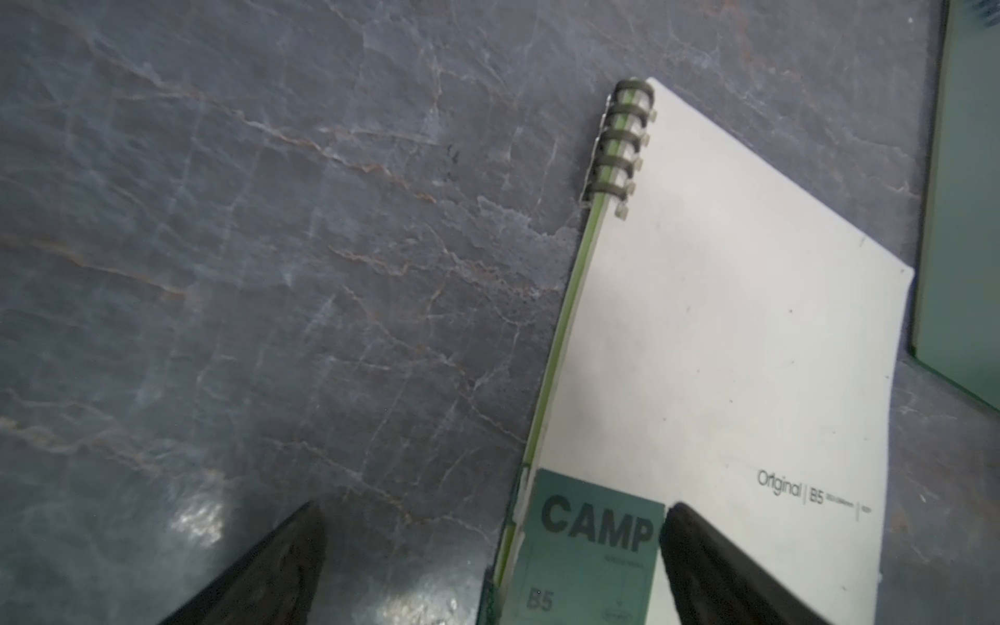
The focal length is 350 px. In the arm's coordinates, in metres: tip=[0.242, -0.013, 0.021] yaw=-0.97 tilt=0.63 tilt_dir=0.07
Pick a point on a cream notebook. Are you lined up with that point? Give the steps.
Cream notebook: pixel (716, 389)
Where the gripper would land if lowered vertically: (476, 486)
Error right in the image: about 0.105 m
Error up in the image: about 0.024 m
Image right, in the arm's axes = (cos(yaw), sin(yaw)) = (cos(-0.97), sin(-0.97)) = (0.565, -0.825)
Image up, in the arm's axes = (-sin(yaw), cos(yaw)) = (0.825, 0.565)
Move = error right * image right + error up * image up = 0.105 * (0.565, -0.825) + 0.024 * (0.825, 0.565) = (0.079, -0.073) m
Goal = tip + move = (0.242, -0.013) + (0.079, -0.073) = (0.321, -0.086) m
Distance to move = sqrt(0.079^2 + (-0.073)^2) = 0.108 m
Lined up (within 0.02 m)? 0.108 >= 0.02, so no
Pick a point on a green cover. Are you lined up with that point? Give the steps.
Green cover: pixel (585, 567)
Where the gripper would land if lowered vertically: (476, 486)
Error right in the image: about 0.038 m
Error up in the image: about -0.030 m
Image right, in the arm's axes = (cos(yaw), sin(yaw)) = (cos(-0.97), sin(-0.97)) = (0.565, -0.825)
Image up, in the arm's axes = (-sin(yaw), cos(yaw)) = (0.825, 0.565)
Move = error right * image right + error up * image up = 0.038 * (0.565, -0.825) + (-0.030) * (0.825, 0.565) = (-0.003, -0.048) m
Goal = tip + move = (0.242, -0.013) + (-0.003, -0.048) = (0.239, -0.061) m
Distance to move = sqrt((-0.003)^2 + (-0.048)^2) = 0.048 m
Lined up (within 0.02 m)? 0.048 >= 0.02, so no
